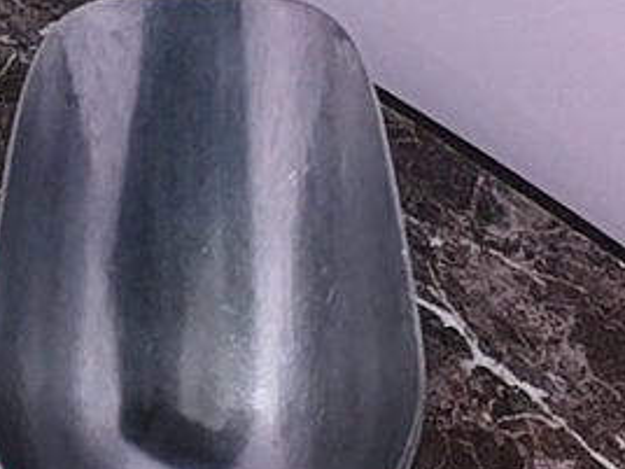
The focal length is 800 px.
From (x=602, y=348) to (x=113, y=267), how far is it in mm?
473

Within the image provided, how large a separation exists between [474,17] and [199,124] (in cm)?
43.3

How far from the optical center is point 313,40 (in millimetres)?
134

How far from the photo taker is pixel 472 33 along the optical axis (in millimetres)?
527

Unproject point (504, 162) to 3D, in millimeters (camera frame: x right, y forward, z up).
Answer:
(146, 593, 54)

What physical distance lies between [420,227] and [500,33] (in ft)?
0.468

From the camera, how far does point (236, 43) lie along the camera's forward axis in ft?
0.432

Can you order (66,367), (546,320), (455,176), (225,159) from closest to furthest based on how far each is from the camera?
(66,367)
(225,159)
(546,320)
(455,176)

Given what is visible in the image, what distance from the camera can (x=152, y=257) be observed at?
112 millimetres

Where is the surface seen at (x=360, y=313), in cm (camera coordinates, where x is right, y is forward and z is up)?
(0.7, 10.9, -1.1)

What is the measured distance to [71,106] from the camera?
0.120m

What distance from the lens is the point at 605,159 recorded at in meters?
0.557

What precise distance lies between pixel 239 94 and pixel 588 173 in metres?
0.494

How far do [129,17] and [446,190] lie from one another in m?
0.424

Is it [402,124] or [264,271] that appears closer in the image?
[264,271]

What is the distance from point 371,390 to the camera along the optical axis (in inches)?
4.06

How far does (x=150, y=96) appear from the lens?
0.125 meters

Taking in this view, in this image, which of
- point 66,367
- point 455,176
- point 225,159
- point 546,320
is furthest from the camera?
point 455,176

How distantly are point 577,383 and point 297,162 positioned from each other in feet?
1.392

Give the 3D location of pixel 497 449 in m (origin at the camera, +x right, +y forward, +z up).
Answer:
(0.109, 0.445, -0.123)

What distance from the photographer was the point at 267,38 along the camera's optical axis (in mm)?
133

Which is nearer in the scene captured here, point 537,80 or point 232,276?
point 232,276

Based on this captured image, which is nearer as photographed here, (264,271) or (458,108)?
(264,271)
